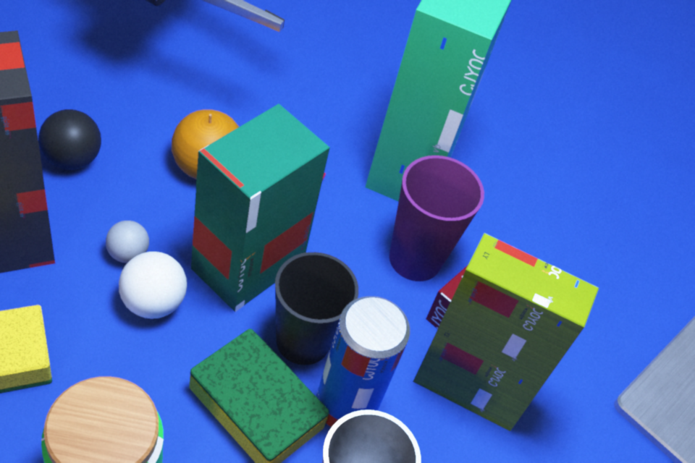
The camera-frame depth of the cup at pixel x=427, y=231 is 0.81 metres.
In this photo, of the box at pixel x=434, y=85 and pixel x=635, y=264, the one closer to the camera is the box at pixel x=434, y=85.
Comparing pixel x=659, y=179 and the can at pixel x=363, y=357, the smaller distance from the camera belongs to the can at pixel x=363, y=357.
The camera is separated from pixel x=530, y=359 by 0.72 metres.
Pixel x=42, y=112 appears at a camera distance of 0.93 metres.
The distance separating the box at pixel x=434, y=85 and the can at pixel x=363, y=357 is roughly 0.26 metres.
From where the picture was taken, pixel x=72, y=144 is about 0.85 metres away.
